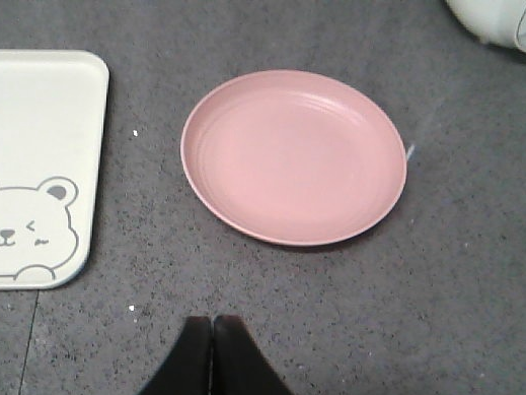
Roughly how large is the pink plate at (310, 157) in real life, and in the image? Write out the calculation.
Physical size ~ 19.6 cm
Edge pixels: (181, 157), (404, 157)
Size in pixels = 404 - 181 = 223 px
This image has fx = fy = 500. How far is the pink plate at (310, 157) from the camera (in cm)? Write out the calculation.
Depth = focal length * physical size / size in pixels = 500 * 19.6 / 223 = 43.9 cm
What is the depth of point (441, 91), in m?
0.531
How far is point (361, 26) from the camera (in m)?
0.585
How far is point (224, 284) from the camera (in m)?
0.406
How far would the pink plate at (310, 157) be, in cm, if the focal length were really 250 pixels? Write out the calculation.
Depth = focal length * physical size / size in pixels = 250 * 19.6 / 223 = 22.0 cm
